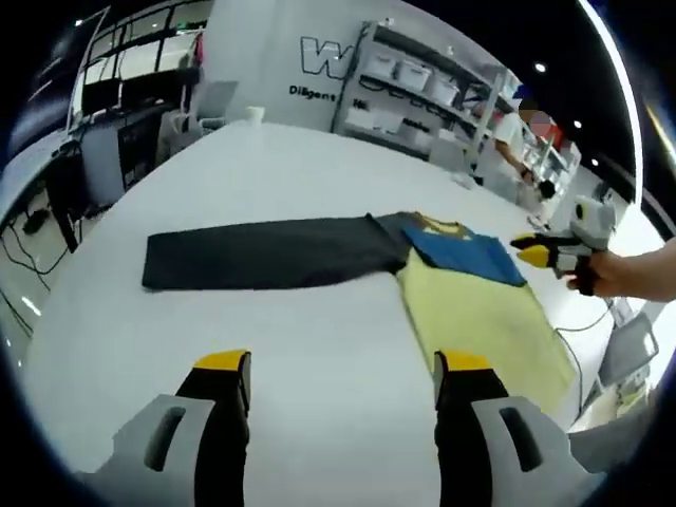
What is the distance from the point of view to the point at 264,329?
0.175 m

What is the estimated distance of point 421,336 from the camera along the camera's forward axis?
0.696ft

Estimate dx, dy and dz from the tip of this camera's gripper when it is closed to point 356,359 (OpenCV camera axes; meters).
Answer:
(0.015, 0.041, 0.053)

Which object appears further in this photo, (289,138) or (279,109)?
(279,109)

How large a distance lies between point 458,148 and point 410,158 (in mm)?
1602

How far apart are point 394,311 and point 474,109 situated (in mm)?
3221

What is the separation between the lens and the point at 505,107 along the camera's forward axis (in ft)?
5.938

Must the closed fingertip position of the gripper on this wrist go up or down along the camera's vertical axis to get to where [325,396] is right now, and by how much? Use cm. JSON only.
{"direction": "down", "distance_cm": 5.8}

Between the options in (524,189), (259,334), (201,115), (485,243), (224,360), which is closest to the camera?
(224,360)

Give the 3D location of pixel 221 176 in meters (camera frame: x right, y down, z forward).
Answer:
(-0.223, -0.141, 0.355)

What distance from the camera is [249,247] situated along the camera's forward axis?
23.8cm

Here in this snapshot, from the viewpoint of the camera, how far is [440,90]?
161.2cm

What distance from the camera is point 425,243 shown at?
0.348m

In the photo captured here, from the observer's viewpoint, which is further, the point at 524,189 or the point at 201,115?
the point at 524,189

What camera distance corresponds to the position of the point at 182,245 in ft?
0.679

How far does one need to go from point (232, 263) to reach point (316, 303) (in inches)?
3.81

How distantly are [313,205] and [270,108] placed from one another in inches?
94.27

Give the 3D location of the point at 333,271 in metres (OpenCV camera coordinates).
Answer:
(-0.010, 0.021, 0.248)

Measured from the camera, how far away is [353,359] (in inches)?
6.95

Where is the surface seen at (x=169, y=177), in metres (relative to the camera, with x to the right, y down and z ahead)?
(-0.323, -0.141, 0.310)

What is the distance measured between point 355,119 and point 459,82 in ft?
5.739

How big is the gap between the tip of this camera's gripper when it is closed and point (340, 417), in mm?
72

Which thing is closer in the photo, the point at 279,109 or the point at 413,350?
the point at 413,350

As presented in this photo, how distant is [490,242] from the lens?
0.445 metres

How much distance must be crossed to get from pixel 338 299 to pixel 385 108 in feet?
8.951

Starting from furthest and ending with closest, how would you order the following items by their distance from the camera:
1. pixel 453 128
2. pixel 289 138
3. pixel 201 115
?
pixel 453 128, pixel 201 115, pixel 289 138

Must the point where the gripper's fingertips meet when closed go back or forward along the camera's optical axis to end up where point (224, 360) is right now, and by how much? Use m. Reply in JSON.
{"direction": "back", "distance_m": 0.040}
